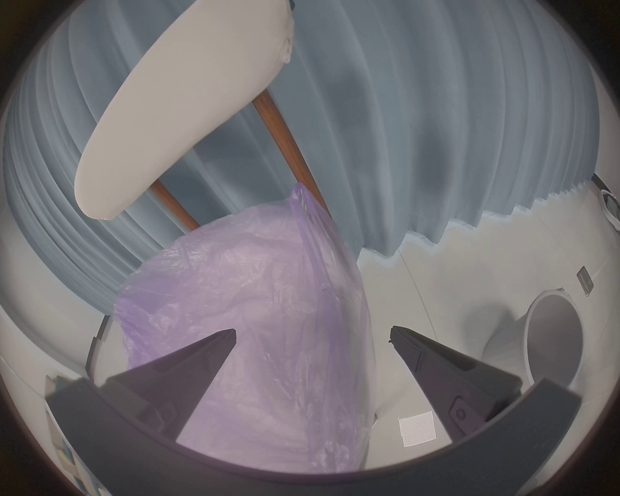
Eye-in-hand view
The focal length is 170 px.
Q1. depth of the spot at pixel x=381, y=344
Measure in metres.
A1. 0.451 metres.

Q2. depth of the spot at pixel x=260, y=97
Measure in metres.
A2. 0.179 metres.

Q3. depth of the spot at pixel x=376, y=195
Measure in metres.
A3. 0.436 metres.

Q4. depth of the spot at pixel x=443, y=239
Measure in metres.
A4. 0.578 metres.

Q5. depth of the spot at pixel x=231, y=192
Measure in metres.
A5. 0.386 metres.

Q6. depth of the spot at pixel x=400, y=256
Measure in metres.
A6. 0.623 metres.

